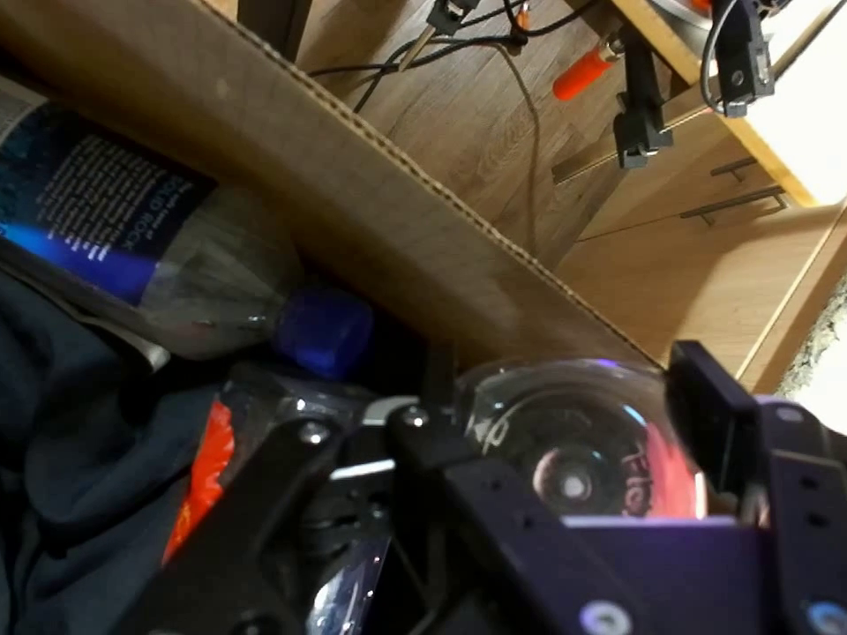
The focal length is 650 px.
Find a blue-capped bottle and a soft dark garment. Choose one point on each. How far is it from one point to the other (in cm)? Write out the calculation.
Blue-capped bottle: at (157, 245), depth ≈ 20.5 cm
Soft dark garment: at (40, 439), depth ≈ 22.1 cm
Offset across the image ≈ 8.0 cm
Depth offset = 22.1 - 20.5 = 1.6 cm
Straight-line distance = √(offset across the image² + depth offset²) = √(8.0² + 1.6²) = 8.2 cm
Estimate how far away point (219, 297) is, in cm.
21.0
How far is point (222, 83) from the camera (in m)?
0.161
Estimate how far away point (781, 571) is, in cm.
7.7
